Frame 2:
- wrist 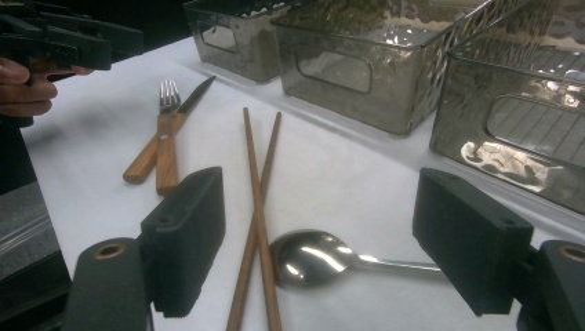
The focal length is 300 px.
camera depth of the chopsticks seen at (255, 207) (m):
0.205
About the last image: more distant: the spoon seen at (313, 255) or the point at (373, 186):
point at (373, 186)
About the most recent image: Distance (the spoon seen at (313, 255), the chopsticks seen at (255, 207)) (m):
0.053
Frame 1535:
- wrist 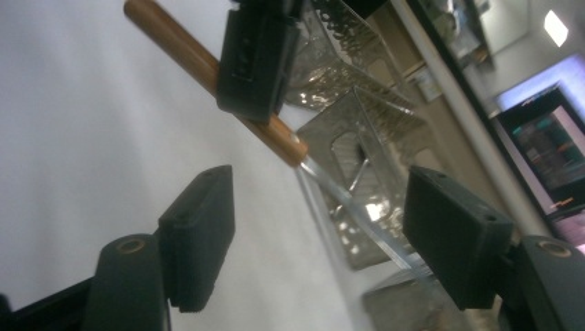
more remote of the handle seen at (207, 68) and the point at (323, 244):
point at (323, 244)
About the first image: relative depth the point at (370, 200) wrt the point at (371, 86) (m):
-0.034
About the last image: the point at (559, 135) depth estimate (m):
1.246
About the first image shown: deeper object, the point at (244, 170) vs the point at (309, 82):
point at (309, 82)
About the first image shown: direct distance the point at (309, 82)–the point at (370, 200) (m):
0.141
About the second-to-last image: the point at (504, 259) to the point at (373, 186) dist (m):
0.149
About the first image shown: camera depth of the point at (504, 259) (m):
0.066
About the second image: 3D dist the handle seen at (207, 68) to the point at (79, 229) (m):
0.094
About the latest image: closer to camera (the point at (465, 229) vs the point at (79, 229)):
point at (465, 229)
